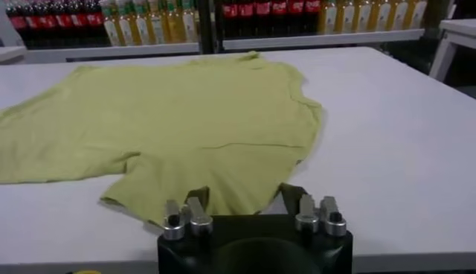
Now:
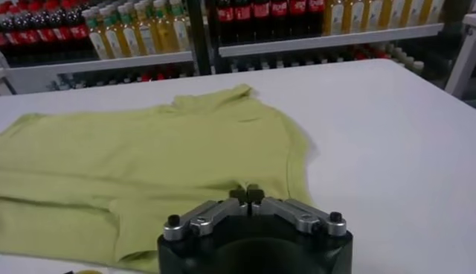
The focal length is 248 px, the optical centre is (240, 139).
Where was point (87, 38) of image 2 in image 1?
[102, 25]
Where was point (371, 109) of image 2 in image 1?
[350, 77]
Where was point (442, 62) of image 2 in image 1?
[422, 63]
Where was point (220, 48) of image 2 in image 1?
[224, 41]
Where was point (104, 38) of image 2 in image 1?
[118, 26]
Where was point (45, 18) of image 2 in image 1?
[64, 5]
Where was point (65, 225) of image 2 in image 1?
[109, 135]
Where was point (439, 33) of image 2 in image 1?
[420, 37]
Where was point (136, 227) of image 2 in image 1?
[165, 135]
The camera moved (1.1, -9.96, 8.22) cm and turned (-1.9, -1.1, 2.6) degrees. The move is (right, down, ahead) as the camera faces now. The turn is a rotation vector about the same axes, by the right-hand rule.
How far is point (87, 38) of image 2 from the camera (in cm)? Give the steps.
Match in image 1: (102, 25)
Lens distortion: small
Without the rotation = (102, 25) rotated by (1.9, 1.1, -2.6) degrees = (101, 23)
Shift in y = 23 − 38 = -15 px
Pixels from centre = 23 − 139 = -116 px
Depth = (focal length × move down − pixels from centre × move ahead) / shift = (248 × (-9.96) − (-116) × 8.22) / (-15) = (-2470.08 − (-953.52)) / (-15) = -1516.56 / (-15) = 101.1 cm
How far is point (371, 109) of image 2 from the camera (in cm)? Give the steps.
Match in image 1: (350, 77)
Lens distortion: small
Without the rotation = (350, 77) rotated by (1.9, 1.1, -2.6) degrees = (354, 62)
Shift in y = 62 − 109 = -47 px
Pixels from centre = 62 − 139 = -77 px
Depth = (focal length × move down − pixels from centre × move ahead) / shift = (248 × (-9.96) − (-77) × 8.22) / (-47) = (-2470.08 − (-632.94)) / (-47) = -1837.14 / (-47) = 39.1 cm
